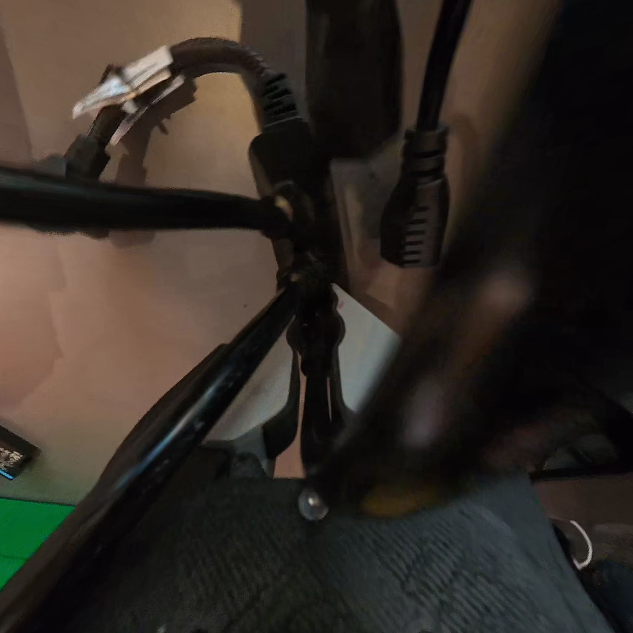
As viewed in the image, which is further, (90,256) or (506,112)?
(90,256)

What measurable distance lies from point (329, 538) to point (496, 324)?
182mm

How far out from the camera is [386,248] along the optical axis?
147 millimetres

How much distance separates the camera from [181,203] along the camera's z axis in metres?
0.063

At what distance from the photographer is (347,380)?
0.079 m

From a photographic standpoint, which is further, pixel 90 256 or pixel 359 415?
pixel 90 256

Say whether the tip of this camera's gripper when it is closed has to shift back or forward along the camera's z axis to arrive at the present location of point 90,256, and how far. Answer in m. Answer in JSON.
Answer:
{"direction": "forward", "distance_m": 0.027}

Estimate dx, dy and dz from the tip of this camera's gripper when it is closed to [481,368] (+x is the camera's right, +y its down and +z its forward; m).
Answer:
(0.116, 0.052, 0.034)

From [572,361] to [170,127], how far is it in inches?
13.73

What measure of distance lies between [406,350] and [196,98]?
0.548 feet

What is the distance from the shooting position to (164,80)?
129 millimetres

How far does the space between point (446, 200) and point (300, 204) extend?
6.8cm

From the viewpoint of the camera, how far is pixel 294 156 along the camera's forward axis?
10.4cm

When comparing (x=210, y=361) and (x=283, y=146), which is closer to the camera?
(x=210, y=361)

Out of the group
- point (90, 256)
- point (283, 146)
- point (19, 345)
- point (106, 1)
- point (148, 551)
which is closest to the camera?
point (148, 551)

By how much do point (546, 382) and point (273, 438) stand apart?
242 millimetres

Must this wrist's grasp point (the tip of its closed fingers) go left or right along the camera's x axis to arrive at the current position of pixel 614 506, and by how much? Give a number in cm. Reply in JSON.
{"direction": "right", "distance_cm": 36.4}

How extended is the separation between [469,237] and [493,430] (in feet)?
0.425

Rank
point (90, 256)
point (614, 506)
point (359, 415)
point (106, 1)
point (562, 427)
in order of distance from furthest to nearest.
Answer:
1. point (614, 506)
2. point (562, 427)
3. point (90, 256)
4. point (106, 1)
5. point (359, 415)

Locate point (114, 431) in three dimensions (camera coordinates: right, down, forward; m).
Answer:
(-0.184, 0.105, 0.243)

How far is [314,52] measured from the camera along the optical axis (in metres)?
0.098

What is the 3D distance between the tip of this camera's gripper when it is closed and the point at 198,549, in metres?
0.123

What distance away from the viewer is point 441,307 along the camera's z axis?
0.177 metres

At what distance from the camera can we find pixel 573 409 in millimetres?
269

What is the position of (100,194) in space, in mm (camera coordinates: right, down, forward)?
(-41, -23, 50)

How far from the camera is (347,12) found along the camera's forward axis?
86 mm

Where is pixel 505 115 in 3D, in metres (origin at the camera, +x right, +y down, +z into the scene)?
(0.097, -0.103, 0.136)
